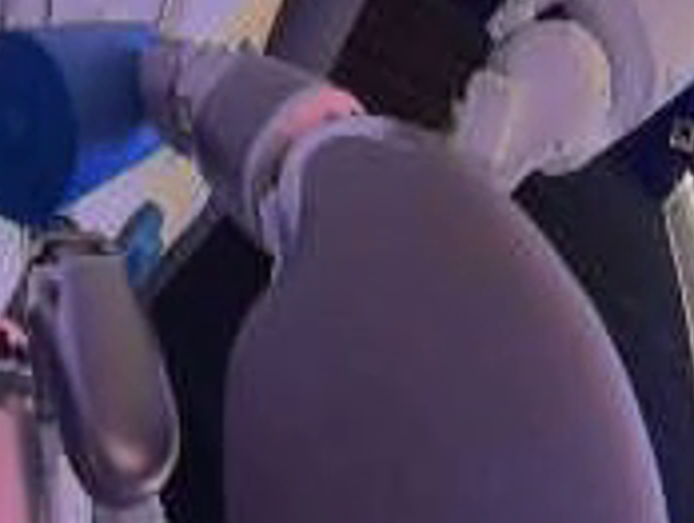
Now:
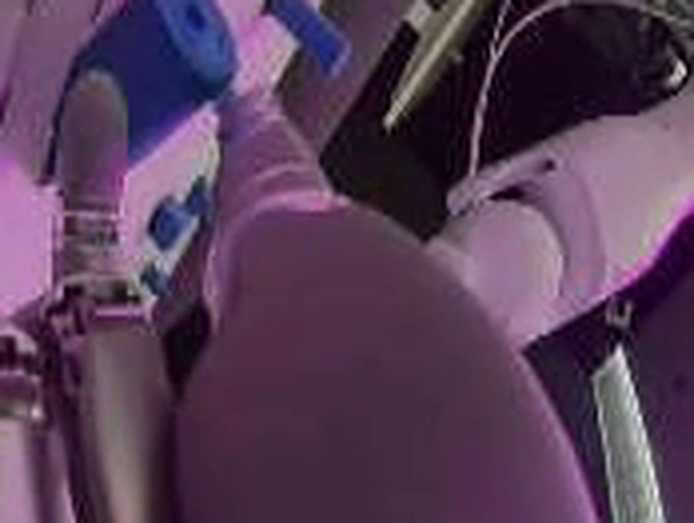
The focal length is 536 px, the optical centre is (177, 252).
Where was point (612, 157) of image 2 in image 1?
out of view
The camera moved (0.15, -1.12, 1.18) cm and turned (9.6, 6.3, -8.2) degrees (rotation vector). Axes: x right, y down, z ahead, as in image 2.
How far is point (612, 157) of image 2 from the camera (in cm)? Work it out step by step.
Same point in image 1: out of view, so can't triangulate
Depth by eye: about 33.3 cm
